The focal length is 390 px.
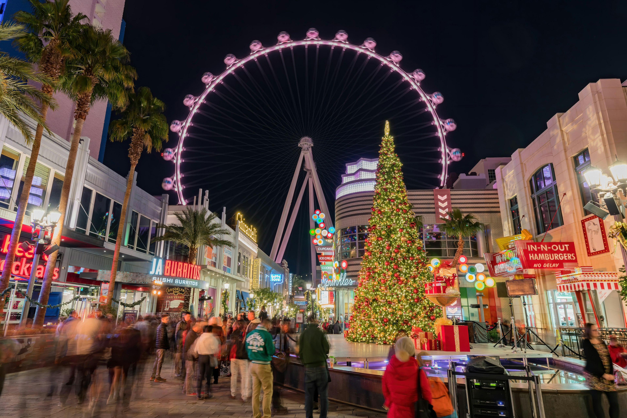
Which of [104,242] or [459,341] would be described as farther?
[104,242]

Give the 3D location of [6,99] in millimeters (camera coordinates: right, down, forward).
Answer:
(-10588, -3769, 13469)

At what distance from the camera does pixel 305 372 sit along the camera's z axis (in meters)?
7.32

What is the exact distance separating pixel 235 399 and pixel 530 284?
15.7 metres

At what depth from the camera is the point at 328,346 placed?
7148 mm

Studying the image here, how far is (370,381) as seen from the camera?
845 cm

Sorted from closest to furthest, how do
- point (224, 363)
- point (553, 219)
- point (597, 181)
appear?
point (597, 181) → point (224, 363) → point (553, 219)

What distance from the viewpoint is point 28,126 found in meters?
16.8

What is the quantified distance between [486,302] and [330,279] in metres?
14.5

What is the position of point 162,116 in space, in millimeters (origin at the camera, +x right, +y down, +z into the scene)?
(-10694, -6582, 27656)

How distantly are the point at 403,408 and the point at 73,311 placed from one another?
14473mm

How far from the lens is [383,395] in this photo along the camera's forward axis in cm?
823

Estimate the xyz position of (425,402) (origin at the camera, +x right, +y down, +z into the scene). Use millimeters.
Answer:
(1370, 2366, 4766)

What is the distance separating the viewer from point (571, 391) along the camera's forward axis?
6.91m

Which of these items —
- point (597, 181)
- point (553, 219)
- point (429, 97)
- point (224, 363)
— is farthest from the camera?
point (429, 97)

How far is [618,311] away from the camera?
17562mm

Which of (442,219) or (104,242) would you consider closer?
(104,242)

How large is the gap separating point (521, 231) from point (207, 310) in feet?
107

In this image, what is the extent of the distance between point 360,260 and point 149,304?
766 inches

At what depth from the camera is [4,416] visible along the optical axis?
7.16 meters

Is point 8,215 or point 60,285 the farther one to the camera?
point 60,285

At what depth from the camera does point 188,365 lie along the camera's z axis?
31.8 feet

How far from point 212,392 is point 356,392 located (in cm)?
382
